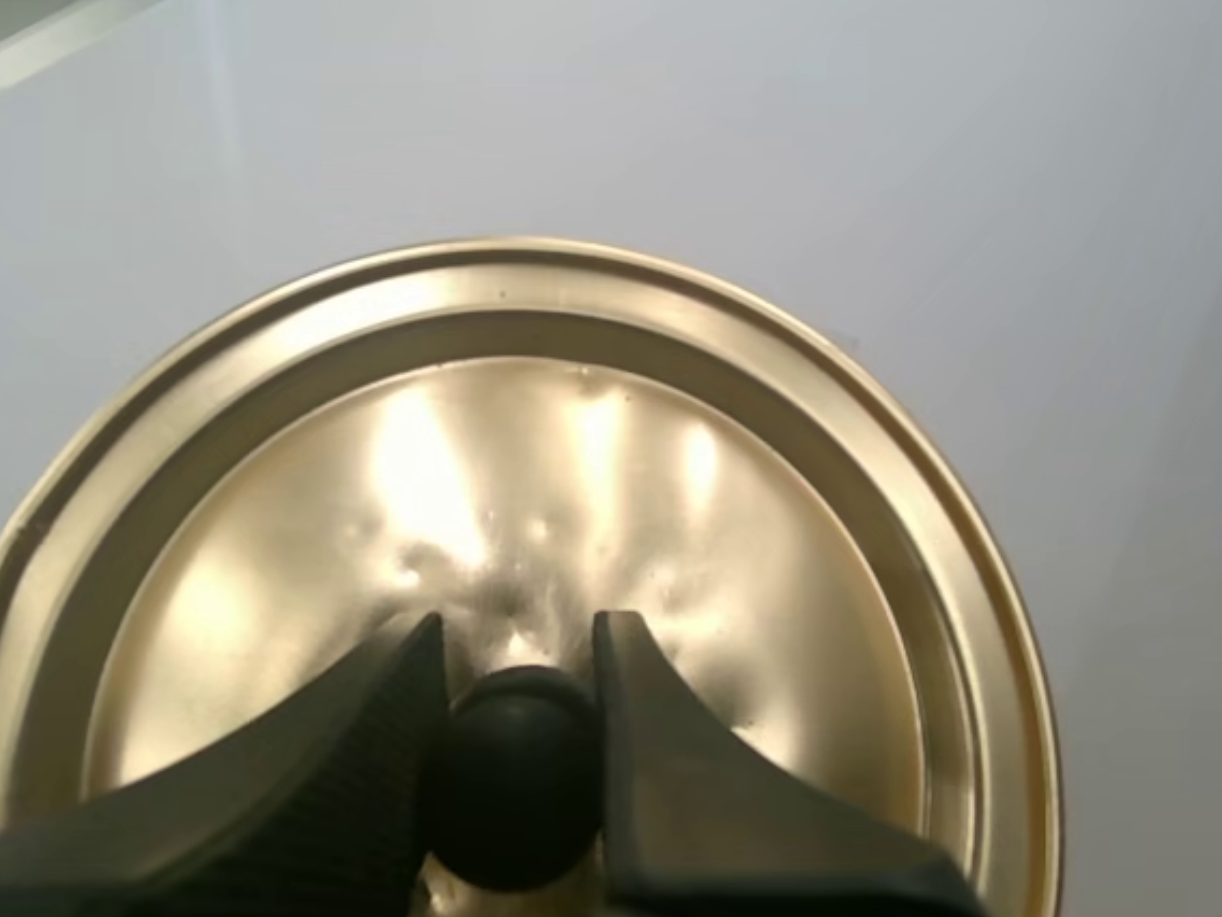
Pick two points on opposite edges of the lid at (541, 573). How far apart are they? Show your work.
Real size ≈ 16.0 cm
Opposite edges: (13, 522), (1026, 620)
Size in the image = √((1026 - 13)² + (620 - 522)²) = 1018 px
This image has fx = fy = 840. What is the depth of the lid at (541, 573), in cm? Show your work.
Distance from the camera = focal length × real size / size in the image = 840 × 16.0 / 1018 = 13.2 cm
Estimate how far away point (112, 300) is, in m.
0.39
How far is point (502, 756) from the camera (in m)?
0.11
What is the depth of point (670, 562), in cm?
14.1
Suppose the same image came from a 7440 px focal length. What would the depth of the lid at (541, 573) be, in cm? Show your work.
Distance from the camera = focal length × real size / size in the image = 7440 × 16.0 / 1018 = 116.9 cm
